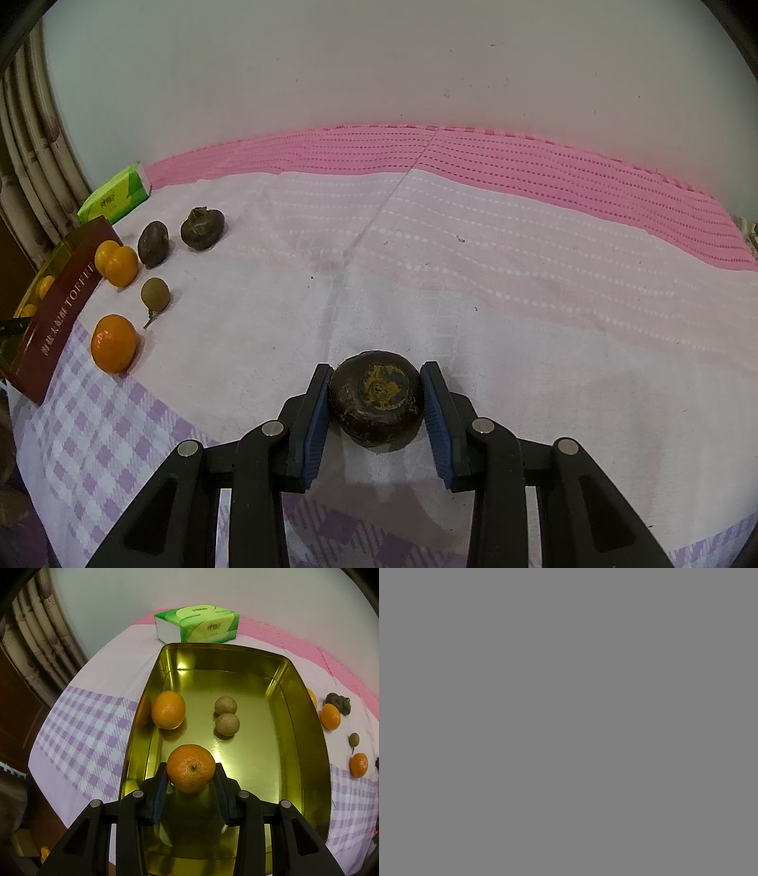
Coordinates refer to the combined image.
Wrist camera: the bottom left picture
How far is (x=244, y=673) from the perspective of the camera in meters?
0.20

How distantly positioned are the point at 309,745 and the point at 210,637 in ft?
0.73

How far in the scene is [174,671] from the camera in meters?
0.20

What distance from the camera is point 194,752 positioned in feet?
0.34

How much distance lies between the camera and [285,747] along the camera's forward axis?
0.477ft

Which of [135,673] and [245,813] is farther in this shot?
[135,673]

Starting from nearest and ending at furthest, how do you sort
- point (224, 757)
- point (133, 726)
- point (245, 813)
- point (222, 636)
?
1. point (245, 813)
2. point (133, 726)
3. point (224, 757)
4. point (222, 636)

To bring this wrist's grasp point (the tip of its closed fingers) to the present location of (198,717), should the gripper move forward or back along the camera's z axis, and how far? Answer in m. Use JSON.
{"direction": "forward", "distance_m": 0.037}

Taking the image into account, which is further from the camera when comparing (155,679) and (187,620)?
(187,620)

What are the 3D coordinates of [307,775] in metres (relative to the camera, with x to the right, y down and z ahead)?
(0.128, 0.051, 0.114)

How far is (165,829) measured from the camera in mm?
114

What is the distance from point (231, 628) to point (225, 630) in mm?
17

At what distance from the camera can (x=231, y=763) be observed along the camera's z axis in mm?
142

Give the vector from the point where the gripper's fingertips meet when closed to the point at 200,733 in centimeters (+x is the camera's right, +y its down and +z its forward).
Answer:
(1.1, -2.8, 2.7)

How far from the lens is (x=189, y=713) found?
170 mm

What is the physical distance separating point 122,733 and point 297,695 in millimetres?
220

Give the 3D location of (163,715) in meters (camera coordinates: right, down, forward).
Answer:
(-0.025, -0.012, 0.138)

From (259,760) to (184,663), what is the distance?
15.9 cm

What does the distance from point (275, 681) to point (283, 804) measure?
18.9cm

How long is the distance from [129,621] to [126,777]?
25.23 inches

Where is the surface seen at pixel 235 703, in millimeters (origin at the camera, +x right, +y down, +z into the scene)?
(50, -27, 152)

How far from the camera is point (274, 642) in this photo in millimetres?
257

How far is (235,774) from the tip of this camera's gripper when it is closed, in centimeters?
4.8

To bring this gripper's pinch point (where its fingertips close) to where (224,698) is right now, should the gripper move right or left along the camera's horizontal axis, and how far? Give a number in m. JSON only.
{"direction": "right", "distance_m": 0.038}

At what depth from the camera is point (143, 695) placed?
12.6 cm

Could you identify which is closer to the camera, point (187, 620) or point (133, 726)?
point (133, 726)

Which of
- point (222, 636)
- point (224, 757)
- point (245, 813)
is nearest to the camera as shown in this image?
point (245, 813)
